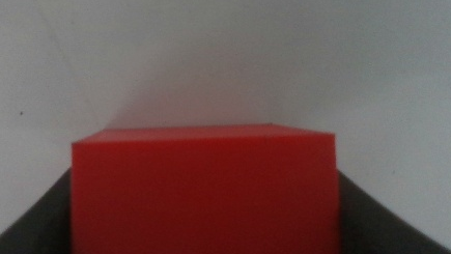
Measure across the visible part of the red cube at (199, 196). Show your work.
Physical span ≈ 5.3 cm
Edges: (72, 196), (338, 196)
Apparent span = 338 − 72 = 266 px
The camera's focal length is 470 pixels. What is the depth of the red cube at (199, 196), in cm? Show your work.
Distance from the camera = focal length × physical span / apparent span = 470 × 5.3 / 266 = 9.4 cm
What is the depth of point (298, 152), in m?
0.09
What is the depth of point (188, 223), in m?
0.09
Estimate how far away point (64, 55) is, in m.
0.13
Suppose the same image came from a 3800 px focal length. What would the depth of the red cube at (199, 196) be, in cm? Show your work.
Distance from the camera = focal length × physical span / apparent span = 3800 × 5.3 / 266 = 75.7 cm
